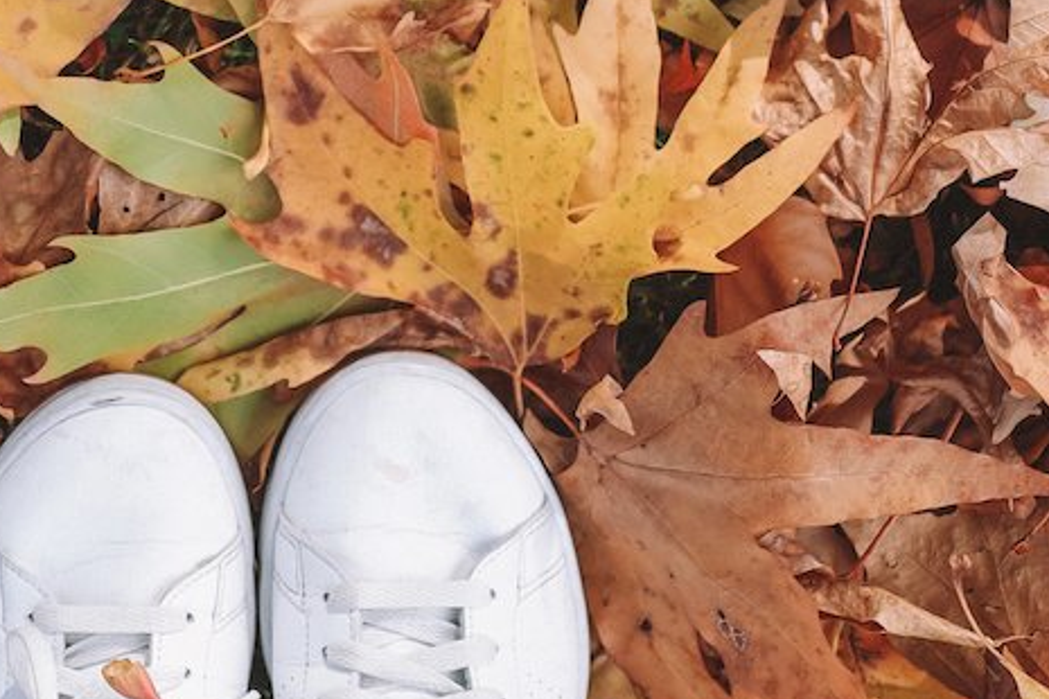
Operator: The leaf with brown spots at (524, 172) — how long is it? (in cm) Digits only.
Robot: 17.4
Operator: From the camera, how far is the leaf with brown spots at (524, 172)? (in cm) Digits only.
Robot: 62.6
